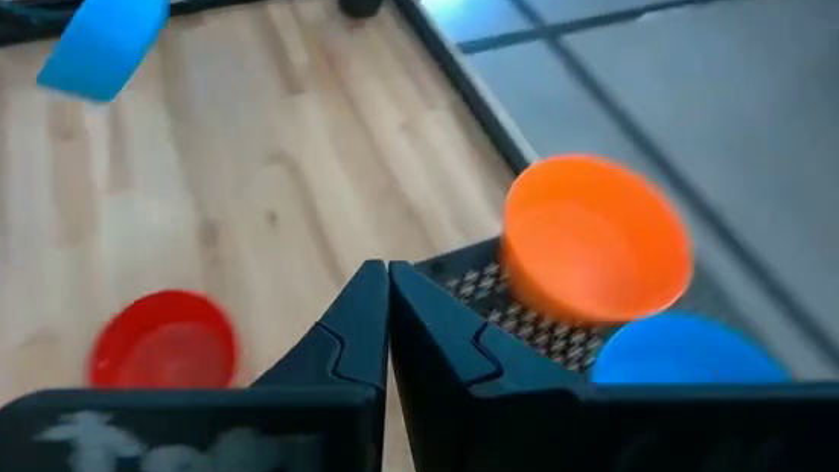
(1) Is the round red plastic mini bowl at pixel x=165, y=347 most distant from the left or right edge of the photo?
Solution: right
(2) Would lifting the round red plastic mini bowl at pixel x=165, y=347 straight up in the picture leave it on the left side of the image?
Solution: yes
(3) Turning the image 90 degrees clockwise, in which half would the blue bowl at pixel x=118, y=22 land, top or bottom?
Solution: top
